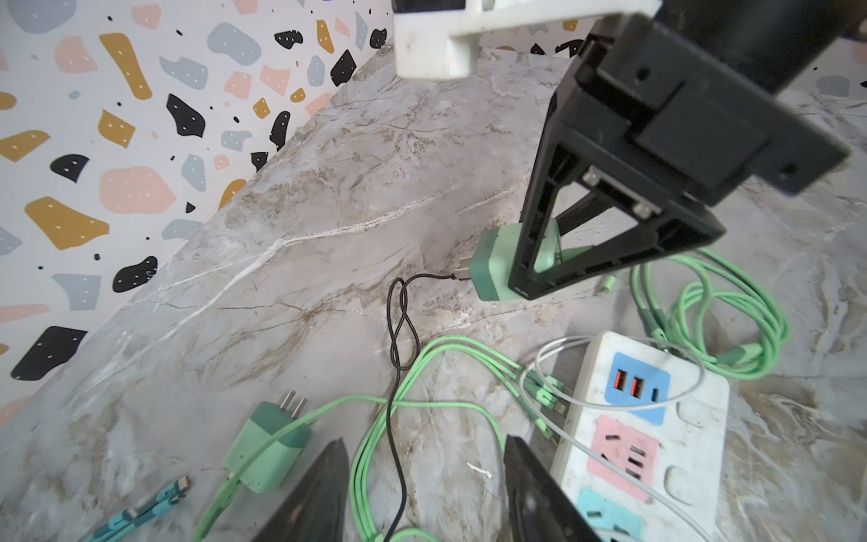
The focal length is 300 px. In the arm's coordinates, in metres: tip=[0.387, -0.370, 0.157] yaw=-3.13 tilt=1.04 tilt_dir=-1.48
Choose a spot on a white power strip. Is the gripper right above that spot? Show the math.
White power strip: pixel (664, 445)
Spot straight below the gripper: (457, 471)
Error right in the image ≈ 0.126 m
Error up in the image ≈ 0.011 m
Image right, in the arm's axes = (cos(yaw), sin(yaw)) = (cos(-3.13), sin(-3.13)) = (-1.000, -0.012)
Image up, in the arm's axes = (-sin(yaw), cos(yaw)) = (0.012, -1.000)
Move = error right × image right + error up × image up = 0.126 × (-1.000, -0.012) + 0.011 × (0.012, -1.000) = (-0.126, -0.013) m
Goal = tip + move = (0.387, -0.370) + (-0.126, -0.013) = (0.261, -0.383) m
Length of the move = √((-0.126)² + (-0.013)²) = 0.127 m
Lined up (within 0.02 m)? 0.127 ≥ 0.02, so no
